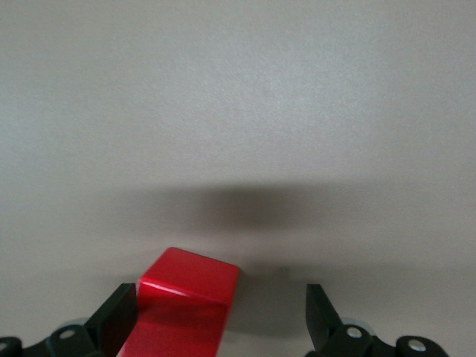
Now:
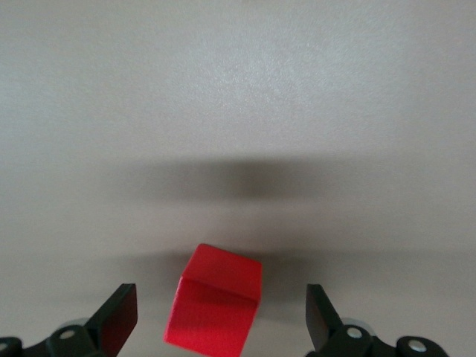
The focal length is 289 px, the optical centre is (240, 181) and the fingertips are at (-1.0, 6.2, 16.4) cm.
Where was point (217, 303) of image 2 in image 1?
[182, 308]
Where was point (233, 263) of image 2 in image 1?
[205, 266]
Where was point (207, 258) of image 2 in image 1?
[174, 261]
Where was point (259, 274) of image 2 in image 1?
[235, 278]
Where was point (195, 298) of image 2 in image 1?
[157, 304]
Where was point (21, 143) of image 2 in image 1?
out of view
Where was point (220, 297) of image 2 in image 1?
[186, 301]
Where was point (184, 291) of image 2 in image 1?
[144, 295]
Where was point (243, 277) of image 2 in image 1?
[215, 280]
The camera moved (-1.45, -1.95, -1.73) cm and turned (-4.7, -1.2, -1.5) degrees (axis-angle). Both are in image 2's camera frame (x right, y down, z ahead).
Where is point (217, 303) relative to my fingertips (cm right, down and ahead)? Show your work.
In image 1: (182, 308)
Lens distortion: small
Without the rotation = (182, 308) rotated by (4.7, 1.2, 1.5) degrees = (187, 279)
Parallax in x = 187 - 217 = -30 px
Pixels from centre = 187 - 240 = -53 px
Depth = (focal length · move right - pixels from centre · move ahead) / parallax = (289 · (-1.45) - (-53) · (-1.73)) / (-30) = (-419.05 - 91.69) / (-30) = -510.74 / (-30) = 17.0 cm
Right of the camera = (x - centre x) · depth / focal length = (217 - 240) · 17.0 / 289 = -1.4 cm
Down from the camera = (y - centre y) · depth / focal length = (303 - 181) · 17.0 / 289 = 7.2 cm
Offset = (right, down, depth) - fingertips = (-1.4, 7.2, 17.0) - (-1.0, 6.2, 16.4) = (-0.4, 1.0, 0.6) cm
Between the fingers? yes
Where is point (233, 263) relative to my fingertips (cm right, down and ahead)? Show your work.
In image 1: (205, 266)
Lens distortion: small
Without the rotation = (205, 266) rotated by (4.7, 1.2, 1.5) degrees = (210, 240)
Parallax in x = 210 - 233 = -23 px
Pixels from centre = 210 - 240 = -30 px
Depth = (focal length · move right - pixels from centre · move ahead) / parallax = (289 · (-1.45) - (-30) · (-1.73)) / (-23) = (-419.05 - 51.9) / (-23) = -470.95 / (-23) = 20.5 cm
Right of the camera = (x - centre x) · depth / focal length = (233 - 240) · 20.5 / 289 = -0.5 cm
Down from the camera = (y - centre y) · depth / focal length = (263 - 181) · 20.5 / 289 = 5.8 cm
Offset = (right, down, depth) - fingertips = (-0.5, 5.8, 20.5) - (-1.0, 6.2, 16.4) = (0.5, -0.4, 4.1) cm
Between the fingers? no
